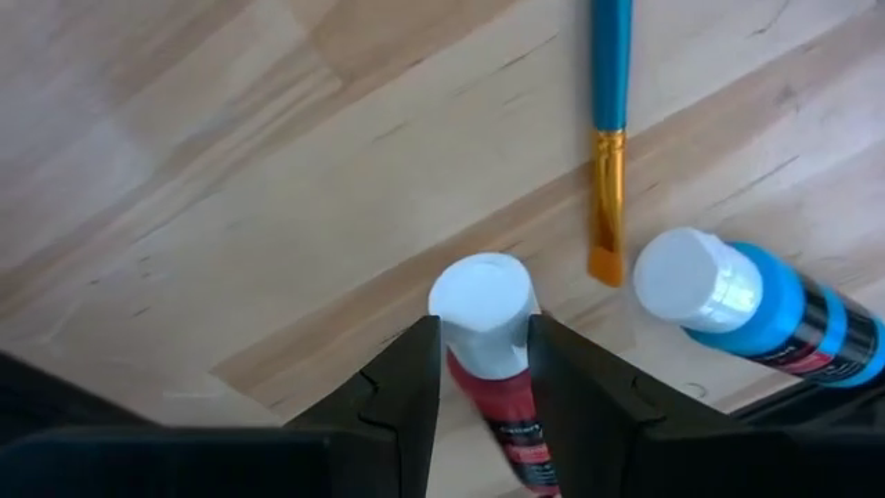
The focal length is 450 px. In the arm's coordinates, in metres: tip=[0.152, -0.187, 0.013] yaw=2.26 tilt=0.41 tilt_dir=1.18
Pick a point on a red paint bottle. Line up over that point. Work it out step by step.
Red paint bottle: at (491, 360)
Going straight down, the gripper lands at: (487, 331)
Error right in the picture ≈ 0.000 m
Error up in the picture ≈ -0.005 m
Picture right, in the arm's axes = (cos(yaw), sin(yaw)) = (cos(2.26), sin(2.26)) = (-0.636, 0.772)
Picture up, in the arm's axes = (-sin(yaw), cos(yaw)) = (-0.772, -0.636)
Move = error right * picture right + error up * picture up = 0.000 * (-0.636, 0.772) + (-0.005) * (-0.772, -0.636) = (0.004, 0.003) m
New position = tip + move = (0.152, -0.187) + (0.004, 0.003) = (0.156, -0.184) m
Length of the move = sqrt(0.004^2 + 0.003^2) = 0.005 m
Already lined up (within 0.02 m)? 0.005 < 0.02, so yes
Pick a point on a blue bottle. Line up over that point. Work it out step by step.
Blue bottle: at (754, 311)
Going straight down, the gripper lands at: (487, 331)
Error right in the picture ≈ 0.077 m
Error up in the picture ≈ -0.008 m (as if seen from straight overhead; perspective puts the point's pixel above the landing spot)
Picture right, in the arm's axes = (cos(yaw), sin(yaw)) = (cos(2.26), sin(2.26)) = (-0.636, 0.772)
Picture up, in the arm's axes = (-sin(yaw), cos(yaw)) = (-0.772, -0.636)
Move = error right * picture right + error up * picture up = 0.077 * (-0.636, 0.772) + (-0.008) * (-0.772, -0.636) = (-0.043, 0.065) m
New position = tip + move = (0.152, -0.187) + (-0.043, 0.065) = (0.109, -0.122) m
Length of the move = sqrt((-0.043)^2 + 0.065^2) = 0.078 m
Already lined up (within 0.02 m)? 0.078 >= 0.02, so no
